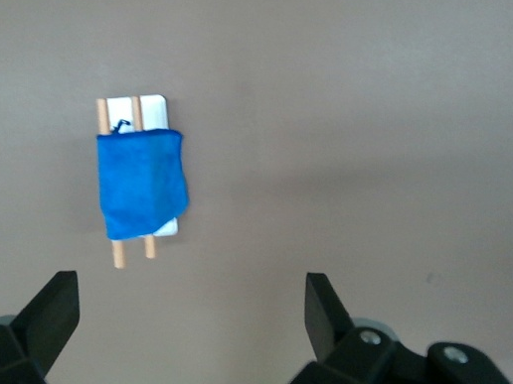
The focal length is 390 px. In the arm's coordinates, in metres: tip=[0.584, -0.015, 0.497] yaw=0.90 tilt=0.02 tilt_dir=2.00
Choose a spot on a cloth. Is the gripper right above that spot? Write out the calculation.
Cloth: pixel (141, 180)
Spot straight below the gripper: (209, 165)
Error right in the image ≈ -0.095 m
Error up in the image ≈ -0.006 m
Image right, in the arm's axes = (cos(yaw), sin(yaw)) = (cos(0.90), sin(0.90)) = (0.622, 0.783)
Image up, in the arm's axes = (-sin(yaw), cos(yaw)) = (-0.783, 0.622)
Move = error right × image right + error up × image up = -0.095 × (0.622, 0.783) + (-0.006) × (-0.783, 0.622) = (-0.054, -0.078) m
Target = tip + move = (0.584, -0.015) + (-0.054, -0.078) = (0.530, -0.093) m
Length of the move = √((-0.054)² + (-0.078)²) = 0.095 m
Lined up (within 0.02 m)? 0.095 ≥ 0.02, so no
